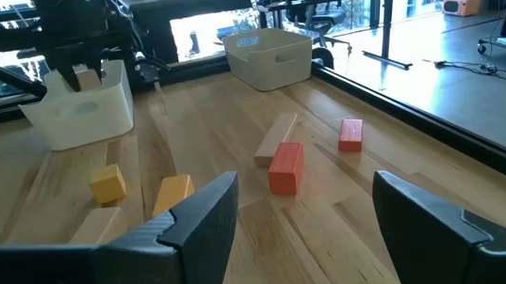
Relative to the TCP, is the smaller red cube off to the right? Write 1 for yes and 0 for no.
=> 1
In a straight line, how far is the red wooden block from the fingertips? Tell me briefly.
=> Around 22.0 cm, I'd say.
I'd like the distance from the camera to the smaller red cube. Tell me briefly.
=> 40.3 cm.
